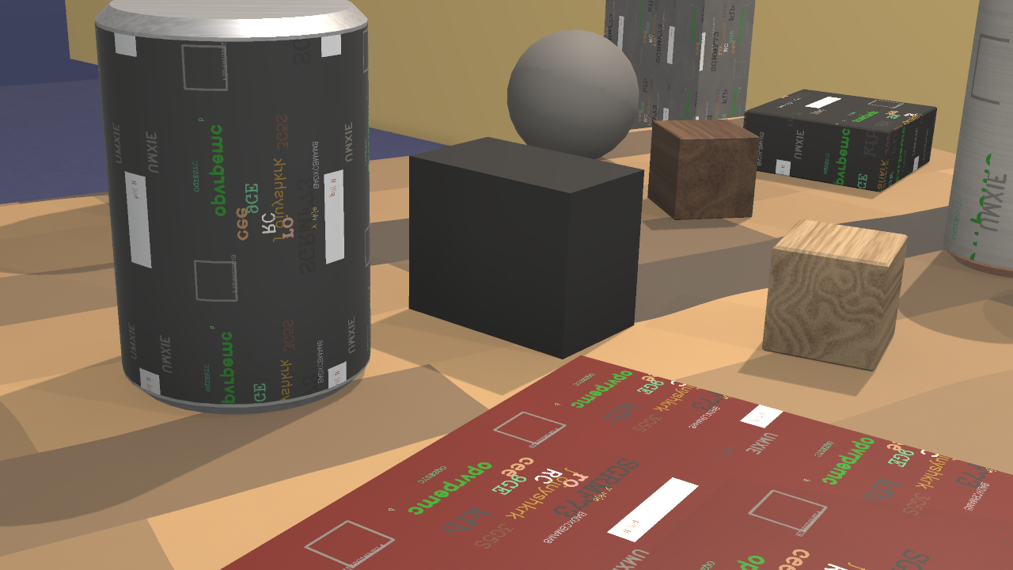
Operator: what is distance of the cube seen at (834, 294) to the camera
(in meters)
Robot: 0.393 m
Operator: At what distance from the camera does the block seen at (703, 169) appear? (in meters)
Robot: 0.544 m
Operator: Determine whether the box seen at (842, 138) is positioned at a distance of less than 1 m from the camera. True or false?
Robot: True
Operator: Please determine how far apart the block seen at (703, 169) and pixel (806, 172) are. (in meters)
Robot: 0.101 m
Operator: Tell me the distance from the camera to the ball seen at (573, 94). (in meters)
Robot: 0.602 m
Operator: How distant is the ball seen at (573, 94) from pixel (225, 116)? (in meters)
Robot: 0.303 m
